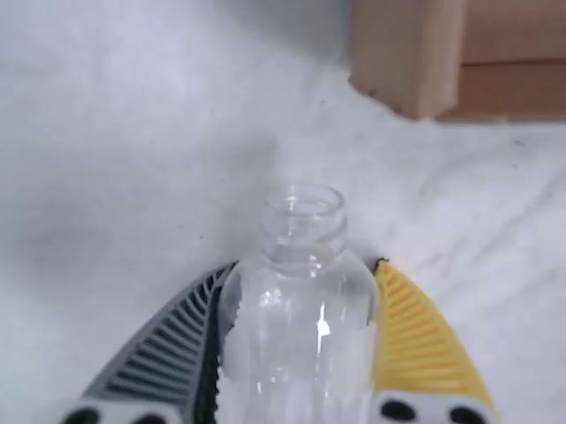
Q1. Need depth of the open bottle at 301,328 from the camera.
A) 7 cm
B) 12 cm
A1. B)

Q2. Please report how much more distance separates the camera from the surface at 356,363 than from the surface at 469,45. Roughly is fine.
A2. 2 cm

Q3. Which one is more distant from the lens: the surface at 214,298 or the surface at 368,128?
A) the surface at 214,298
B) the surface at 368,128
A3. A)

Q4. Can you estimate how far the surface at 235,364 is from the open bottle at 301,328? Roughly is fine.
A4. 2 cm

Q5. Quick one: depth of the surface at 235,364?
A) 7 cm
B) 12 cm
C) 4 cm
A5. B)

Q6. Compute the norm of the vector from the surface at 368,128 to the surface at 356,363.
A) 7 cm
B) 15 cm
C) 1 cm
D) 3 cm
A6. A)

